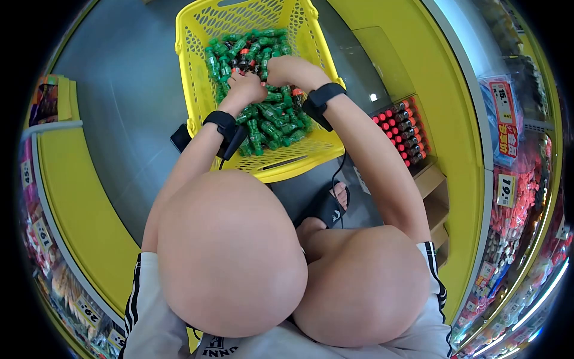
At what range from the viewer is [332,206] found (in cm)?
57.8

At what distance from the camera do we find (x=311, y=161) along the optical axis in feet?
1.153

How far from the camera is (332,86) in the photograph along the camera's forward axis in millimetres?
235

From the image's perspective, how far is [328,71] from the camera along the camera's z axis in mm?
316

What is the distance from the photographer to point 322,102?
23.1cm

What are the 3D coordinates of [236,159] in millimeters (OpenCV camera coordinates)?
(-167, -75, 484)

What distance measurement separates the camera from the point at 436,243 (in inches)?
22.09

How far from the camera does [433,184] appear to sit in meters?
0.486

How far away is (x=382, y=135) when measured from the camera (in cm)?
22.8

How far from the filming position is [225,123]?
9.82 inches

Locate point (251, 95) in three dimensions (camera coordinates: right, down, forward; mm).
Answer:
(-82, -162, 291)

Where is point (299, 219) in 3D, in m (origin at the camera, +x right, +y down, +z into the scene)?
(0.007, 0.108, 0.611)
